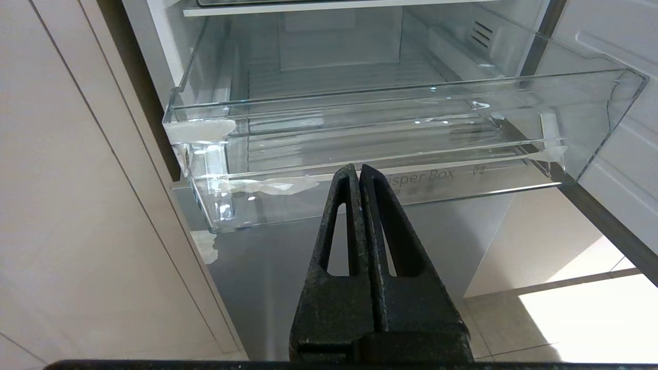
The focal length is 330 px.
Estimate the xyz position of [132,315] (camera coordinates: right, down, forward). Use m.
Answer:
(-0.509, 0.332, 0.845)

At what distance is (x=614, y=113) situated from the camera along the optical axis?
331 mm

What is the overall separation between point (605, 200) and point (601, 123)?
8.5 centimetres

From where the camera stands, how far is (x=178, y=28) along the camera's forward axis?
16.83 inches

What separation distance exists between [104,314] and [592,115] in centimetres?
104.4

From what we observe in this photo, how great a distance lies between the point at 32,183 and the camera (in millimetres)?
565

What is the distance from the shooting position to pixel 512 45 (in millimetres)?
472

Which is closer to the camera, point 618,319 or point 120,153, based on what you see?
point 120,153

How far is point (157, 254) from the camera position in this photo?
2.410 ft

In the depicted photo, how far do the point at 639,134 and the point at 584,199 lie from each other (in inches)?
3.81

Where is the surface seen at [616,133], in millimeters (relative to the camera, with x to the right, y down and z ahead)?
(294, -54, 336)

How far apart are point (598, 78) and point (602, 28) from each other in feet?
0.220

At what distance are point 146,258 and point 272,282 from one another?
290 millimetres

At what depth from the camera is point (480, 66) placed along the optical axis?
20.68 inches

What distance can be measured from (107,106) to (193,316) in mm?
626

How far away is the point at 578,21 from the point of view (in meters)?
0.361

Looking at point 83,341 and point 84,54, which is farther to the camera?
point 83,341

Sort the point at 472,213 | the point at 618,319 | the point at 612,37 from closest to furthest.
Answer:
the point at 612,37 < the point at 472,213 < the point at 618,319

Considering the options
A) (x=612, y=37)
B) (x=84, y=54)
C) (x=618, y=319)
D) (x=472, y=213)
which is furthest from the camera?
(x=618, y=319)

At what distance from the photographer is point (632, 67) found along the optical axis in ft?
1.022

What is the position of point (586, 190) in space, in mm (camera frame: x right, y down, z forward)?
(297, 4, 380)

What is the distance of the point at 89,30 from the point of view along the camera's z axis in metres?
0.443

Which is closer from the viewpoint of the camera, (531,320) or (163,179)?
(163,179)
